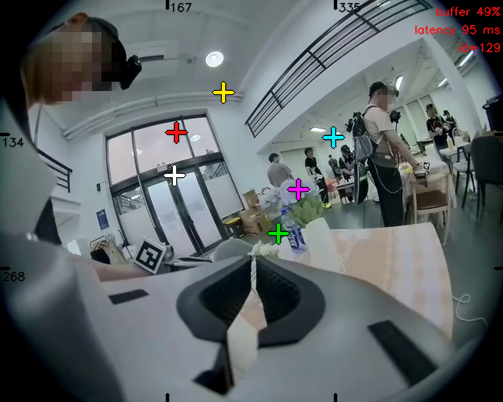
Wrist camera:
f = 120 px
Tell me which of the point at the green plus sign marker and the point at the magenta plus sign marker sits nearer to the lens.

the point at the magenta plus sign marker

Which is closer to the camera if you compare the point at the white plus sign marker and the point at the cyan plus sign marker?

the point at the white plus sign marker

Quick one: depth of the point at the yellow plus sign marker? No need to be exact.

3.4 m

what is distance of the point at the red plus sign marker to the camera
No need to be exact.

3.3 m

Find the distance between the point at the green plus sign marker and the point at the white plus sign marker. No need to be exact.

3.2 m

